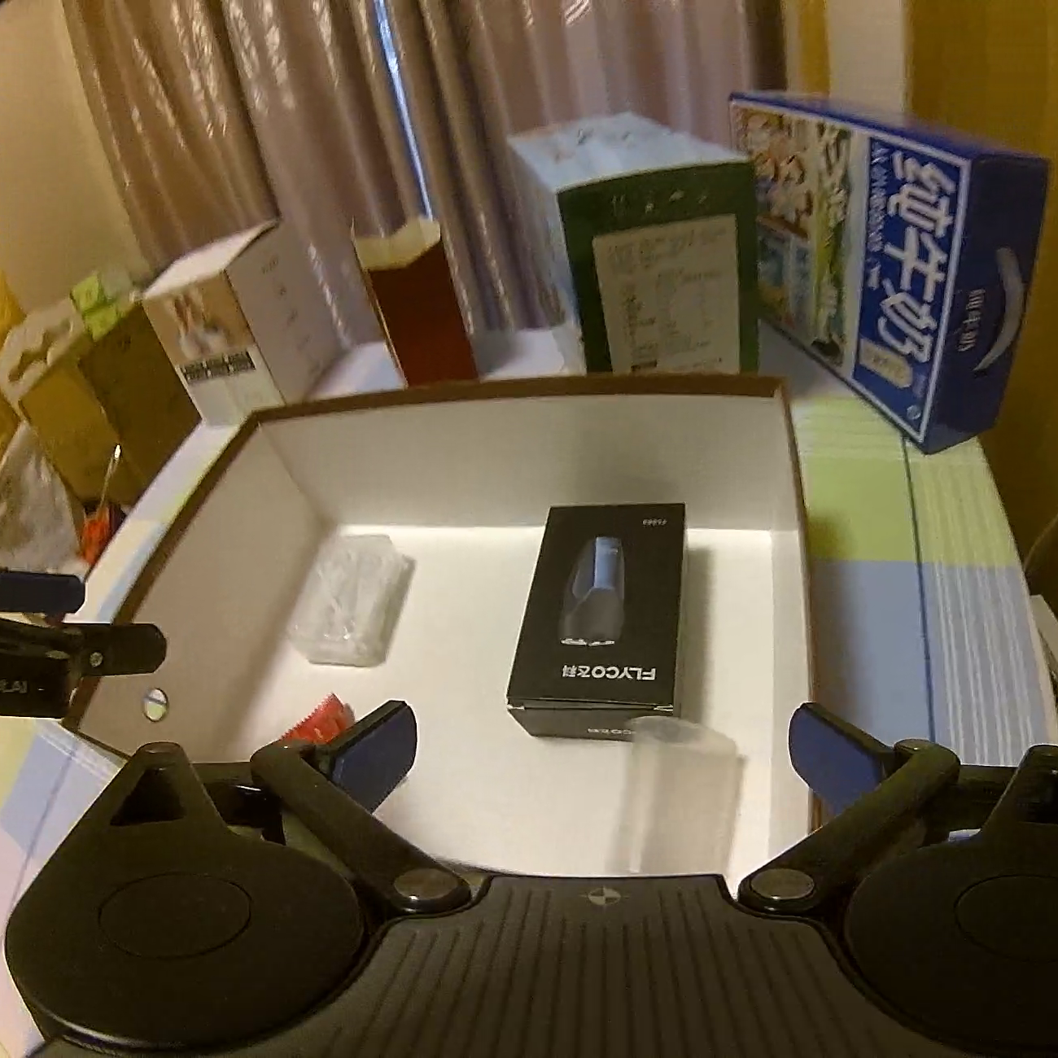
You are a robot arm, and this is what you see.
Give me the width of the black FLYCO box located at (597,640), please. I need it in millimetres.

around 78 millimetres

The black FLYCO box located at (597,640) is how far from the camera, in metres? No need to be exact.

around 0.29 metres

